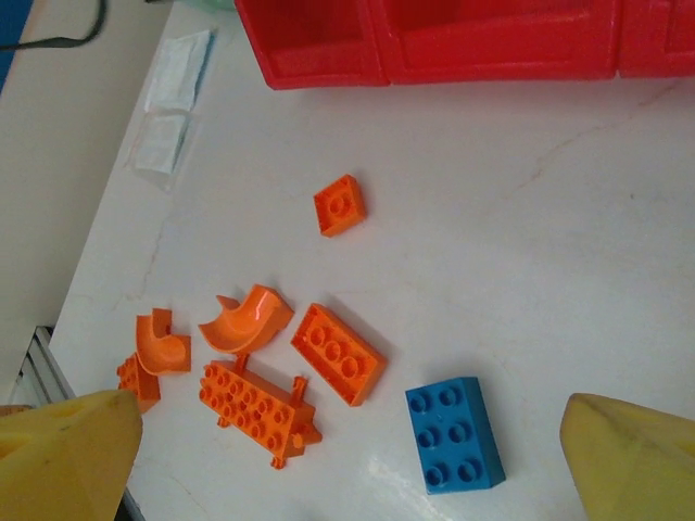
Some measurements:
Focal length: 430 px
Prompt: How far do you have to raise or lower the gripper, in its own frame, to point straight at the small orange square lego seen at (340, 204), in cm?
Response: 2.3 down

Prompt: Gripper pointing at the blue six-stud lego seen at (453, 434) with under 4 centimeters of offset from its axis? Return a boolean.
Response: false

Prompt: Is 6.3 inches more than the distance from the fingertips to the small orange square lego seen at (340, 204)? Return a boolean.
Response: false

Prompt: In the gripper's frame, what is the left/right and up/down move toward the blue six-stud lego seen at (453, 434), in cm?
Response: 4.7 right; 8.6 down

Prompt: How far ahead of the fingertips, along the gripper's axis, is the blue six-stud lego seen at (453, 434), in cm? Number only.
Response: 6.9

